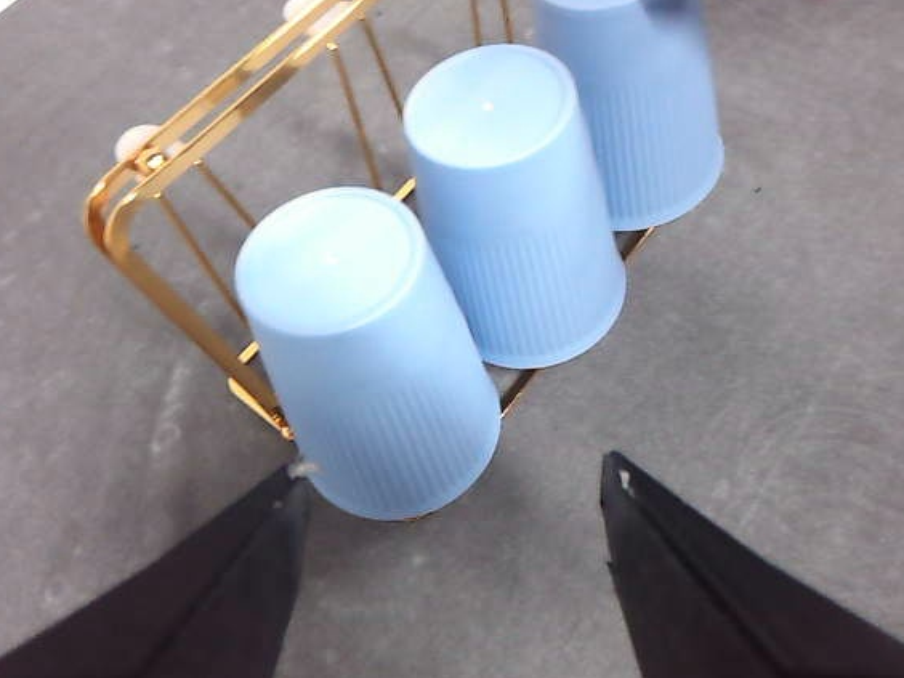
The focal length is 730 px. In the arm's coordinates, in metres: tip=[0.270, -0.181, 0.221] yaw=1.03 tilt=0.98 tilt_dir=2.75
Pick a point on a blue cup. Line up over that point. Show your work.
Blue cup: pixel (375, 371)
Where the gripper would land: (575, 668)
Offset right in the picture ≈ -0.039 m
Offset up in the picture ≈ 0.058 m
Picture right, in the arm's axes = (cos(yaw), sin(yaw)) = (cos(1.03), sin(1.03)) = (0.515, 0.857)
Picture up, in the arm's axes = (-sin(yaw), cos(yaw)) = (-0.857, 0.515)
Move = offset right × picture right + offset up × picture up = -0.039 × (0.515, 0.857) + 0.058 × (-0.857, 0.515) = (-0.070, -0.004) m
New position = tip + move = (0.270, -0.181) + (-0.070, -0.004) = (0.200, -0.185) m
Distance to move = √((-0.070)² + (-0.004)²) = 0.070 m
Lined up before the move (within 0.02 m)? 0.070 ≥ 0.02, so no
